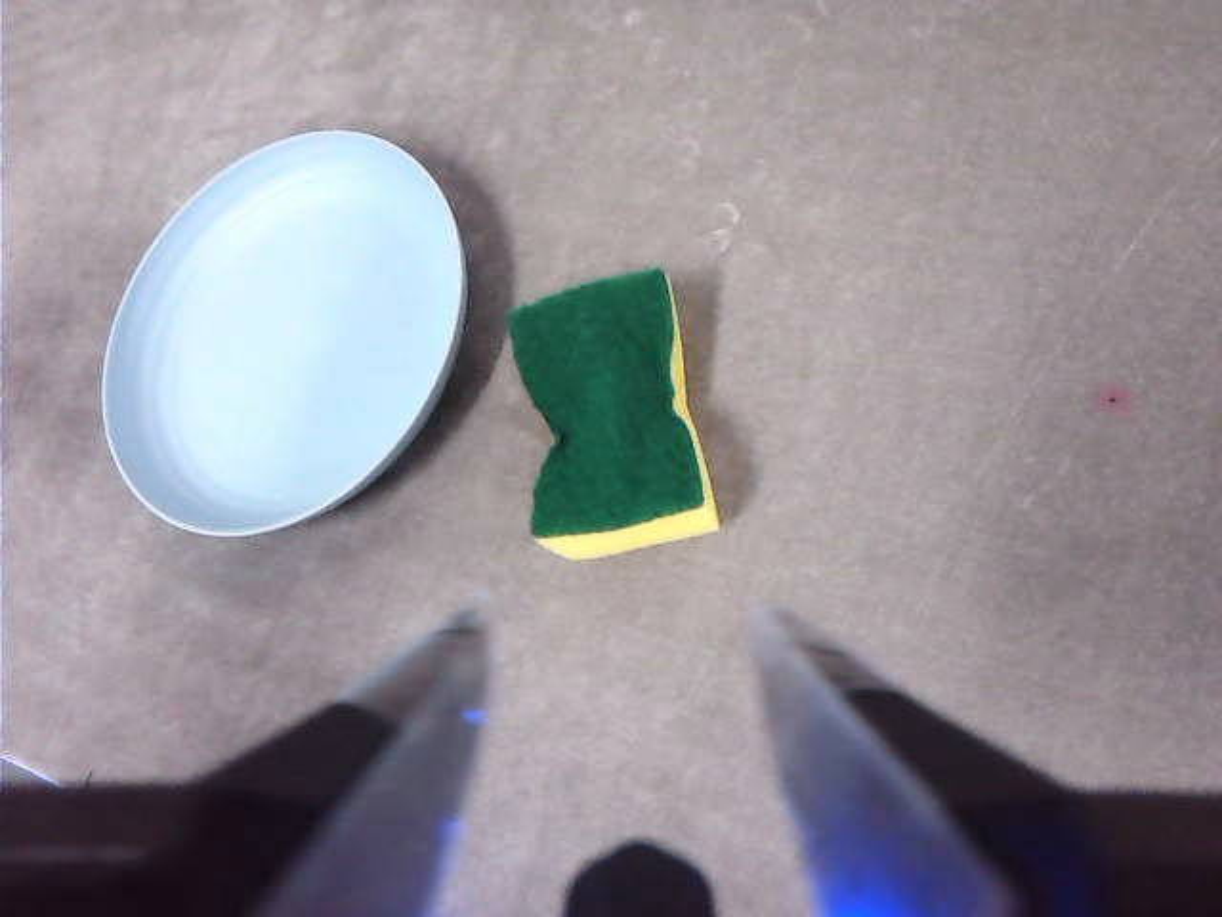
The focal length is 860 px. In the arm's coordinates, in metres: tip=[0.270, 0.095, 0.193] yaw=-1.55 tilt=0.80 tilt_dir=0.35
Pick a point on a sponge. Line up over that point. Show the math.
Sponge: pixel (621, 486)
Where the gripper would land: (791, 717)
Offset right in the image ≈ -0.050 m
Offset up in the image ≈ 0.078 m
Image right, in the arm's axes = (cos(yaw), sin(yaw)) = (cos(-1.55), sin(-1.55)) = (0.021, -1.000)
Image up, in the arm's axes = (-sin(yaw), cos(yaw)) = (1.000, 0.021)
Move = offset right · image right + offset up · image up = -0.050 · (0.021, -1.000) + 0.078 · (1.000, 0.021) = (0.077, 0.052) m
New position = tip + move = (0.270, 0.095) + (0.077, 0.052) = (0.347, 0.147) m
Distance to move = √(0.077² + 0.052²) = 0.093 m
Lined up to begin with (within 0.02 m)? 0.093 ≥ 0.02, so no
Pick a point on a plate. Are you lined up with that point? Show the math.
Plate: pixel (287, 329)
Where the gripper would land: (791, 717)
Offset right in the image ≈ -0.233 m
Offset up in the image ≈ 0.187 m
Image right, in the arm's axes = (cos(yaw), sin(yaw)) = (cos(-1.55), sin(-1.55)) = (0.021, -1.000)
Image up, in the arm's axes = (-sin(yaw), cos(yaw)) = (1.000, 0.021)
Move = offset right · image right + offset up · image up = -0.233 · (0.021, -1.000) + 0.187 · (1.000, 0.021) = (0.182, 0.237) m
New position = tip + move = (0.270, 0.095) + (0.182, 0.237) = (0.452, 0.332) m
Distance to move = √(0.182² + 0.237²) = 0.299 m
Lined up (within 0.02 m)? 0.299 ≥ 0.02, so no
